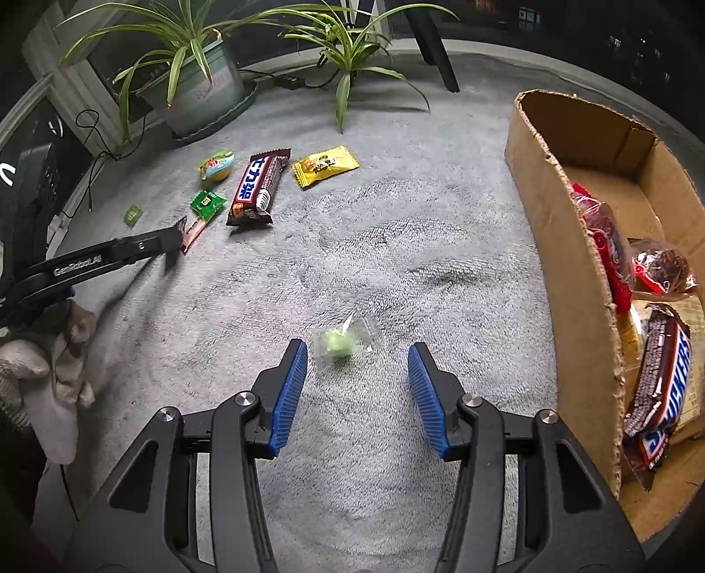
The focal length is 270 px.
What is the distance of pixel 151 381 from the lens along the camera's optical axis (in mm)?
154

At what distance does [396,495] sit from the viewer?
0.10 metres

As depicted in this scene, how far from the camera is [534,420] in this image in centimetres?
6.3

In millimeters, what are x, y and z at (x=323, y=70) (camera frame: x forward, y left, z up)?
(310, 44, 305)

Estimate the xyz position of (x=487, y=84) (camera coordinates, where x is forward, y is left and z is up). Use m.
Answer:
(0.234, -0.161, 0.233)

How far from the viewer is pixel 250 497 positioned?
41mm

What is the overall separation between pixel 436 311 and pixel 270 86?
401mm

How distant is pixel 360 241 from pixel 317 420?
107mm

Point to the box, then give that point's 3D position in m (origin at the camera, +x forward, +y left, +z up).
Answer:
(568, 247), at (0.094, -0.096, 0.014)

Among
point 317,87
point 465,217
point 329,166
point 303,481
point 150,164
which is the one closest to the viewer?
point 303,481

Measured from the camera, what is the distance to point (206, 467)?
121mm

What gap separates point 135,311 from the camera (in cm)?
18.7

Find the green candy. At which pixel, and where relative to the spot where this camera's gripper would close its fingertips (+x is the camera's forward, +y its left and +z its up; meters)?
[338, 345], offset (0.004, 0.008, 0.003)

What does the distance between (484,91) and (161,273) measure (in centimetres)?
38.1

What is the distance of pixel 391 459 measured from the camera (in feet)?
0.36

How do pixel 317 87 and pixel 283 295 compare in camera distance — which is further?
pixel 317 87

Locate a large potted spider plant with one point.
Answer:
(194, 83)

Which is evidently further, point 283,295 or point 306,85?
point 306,85

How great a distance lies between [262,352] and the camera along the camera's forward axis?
14.9 centimetres

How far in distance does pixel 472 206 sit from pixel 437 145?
6.9cm

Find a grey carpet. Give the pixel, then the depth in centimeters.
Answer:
[396,247], 16.2 centimeters
